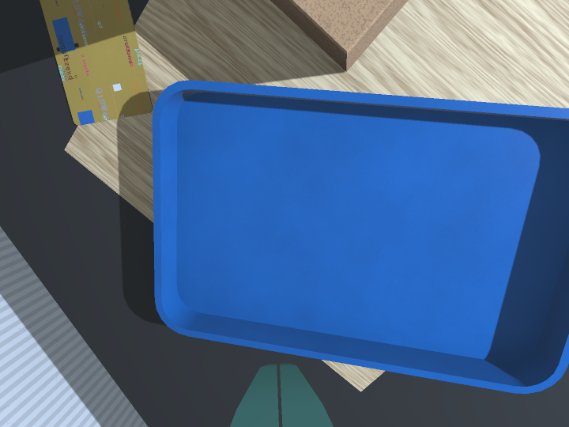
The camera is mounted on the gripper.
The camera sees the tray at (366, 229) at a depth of 8.3 inches.
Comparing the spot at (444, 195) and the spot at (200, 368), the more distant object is the spot at (200, 368).
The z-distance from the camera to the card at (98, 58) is 8.4 inches.
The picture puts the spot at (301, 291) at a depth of 9.0 inches.
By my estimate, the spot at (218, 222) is 8.9 inches from the camera.
